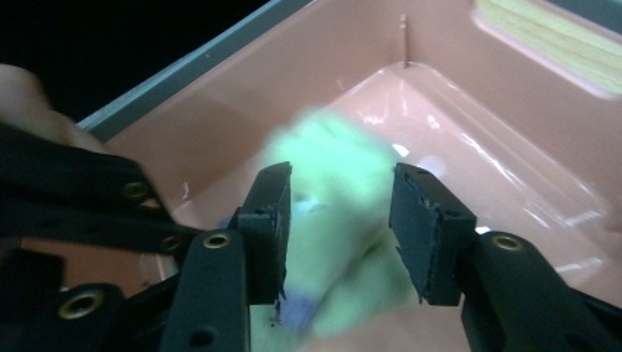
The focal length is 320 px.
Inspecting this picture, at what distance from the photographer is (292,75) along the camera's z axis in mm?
202

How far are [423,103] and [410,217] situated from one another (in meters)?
0.14

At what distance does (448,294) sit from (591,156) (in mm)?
131

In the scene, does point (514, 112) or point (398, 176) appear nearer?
point (398, 176)

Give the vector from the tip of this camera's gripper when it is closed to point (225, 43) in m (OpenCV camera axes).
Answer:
(-0.055, -0.078, 0.058)

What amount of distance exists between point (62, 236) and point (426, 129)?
0.19 meters

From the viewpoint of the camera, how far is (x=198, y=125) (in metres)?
0.19

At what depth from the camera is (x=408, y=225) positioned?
9.2cm

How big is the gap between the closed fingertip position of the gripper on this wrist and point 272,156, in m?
0.13

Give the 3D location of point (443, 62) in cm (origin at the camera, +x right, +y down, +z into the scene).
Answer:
(8.7, -7.4, 20.8)

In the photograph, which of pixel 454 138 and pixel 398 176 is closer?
pixel 398 176

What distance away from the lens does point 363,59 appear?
22.1cm

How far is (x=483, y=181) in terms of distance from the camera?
7.14 inches

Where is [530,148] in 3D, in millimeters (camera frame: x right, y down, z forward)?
(125, -15, 181)

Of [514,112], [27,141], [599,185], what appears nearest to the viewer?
[27,141]

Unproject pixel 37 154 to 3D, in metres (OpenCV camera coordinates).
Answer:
(-0.074, -0.006, 0.085)

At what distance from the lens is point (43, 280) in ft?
0.35

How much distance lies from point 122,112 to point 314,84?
0.381ft

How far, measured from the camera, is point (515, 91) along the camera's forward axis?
0.17 meters

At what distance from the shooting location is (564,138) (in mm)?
160

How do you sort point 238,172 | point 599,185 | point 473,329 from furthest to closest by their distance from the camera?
point 238,172
point 599,185
point 473,329

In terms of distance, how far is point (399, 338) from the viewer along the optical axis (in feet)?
0.52

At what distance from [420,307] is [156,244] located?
129 millimetres

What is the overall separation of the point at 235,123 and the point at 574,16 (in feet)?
0.57

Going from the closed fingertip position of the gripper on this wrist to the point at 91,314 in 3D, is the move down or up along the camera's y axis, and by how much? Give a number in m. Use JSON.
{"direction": "down", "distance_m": 0.016}

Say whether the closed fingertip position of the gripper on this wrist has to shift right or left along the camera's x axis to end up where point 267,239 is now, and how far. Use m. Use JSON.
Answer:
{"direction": "left", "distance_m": 0.019}
